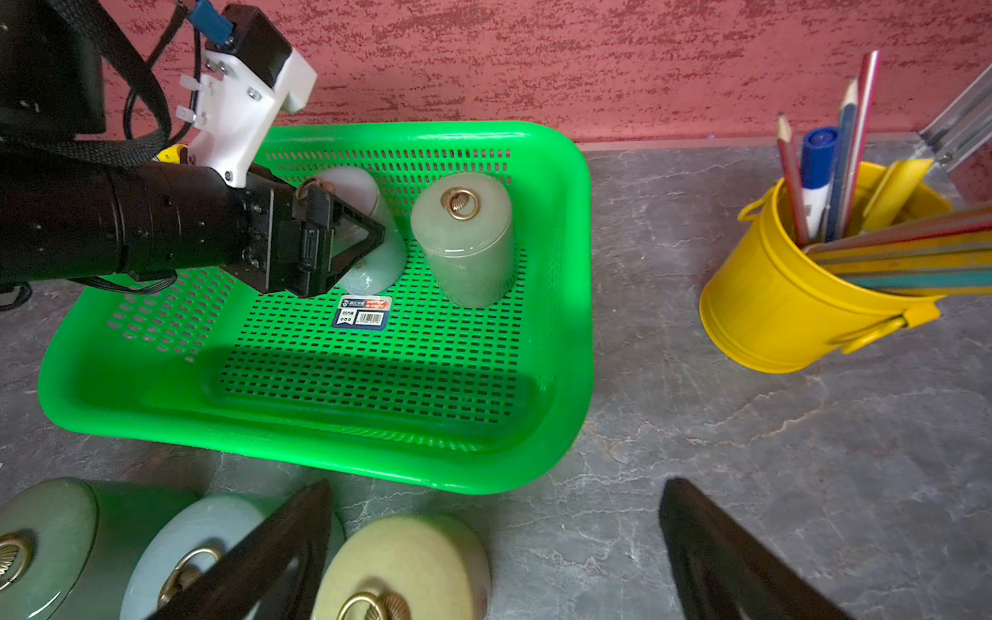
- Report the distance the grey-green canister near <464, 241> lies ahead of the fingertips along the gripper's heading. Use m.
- 0.183 metres in the pointing direction.
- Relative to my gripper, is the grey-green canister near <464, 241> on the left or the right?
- Left!
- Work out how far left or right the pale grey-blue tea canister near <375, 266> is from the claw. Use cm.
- For the pale grey-blue tea canister near <375, 266>: 10.4 centimetres to the left.
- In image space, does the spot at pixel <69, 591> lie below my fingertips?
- Yes.
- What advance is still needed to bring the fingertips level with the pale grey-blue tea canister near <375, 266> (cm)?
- Still 23.1 centimetres.
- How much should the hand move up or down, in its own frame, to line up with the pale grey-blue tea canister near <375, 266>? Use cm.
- In the gripper's own frame, the vertical correction needed to align with the pale grey-blue tea canister near <375, 266> is 2.4 centimetres down.
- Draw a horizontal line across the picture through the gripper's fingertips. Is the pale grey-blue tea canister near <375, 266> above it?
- Yes.
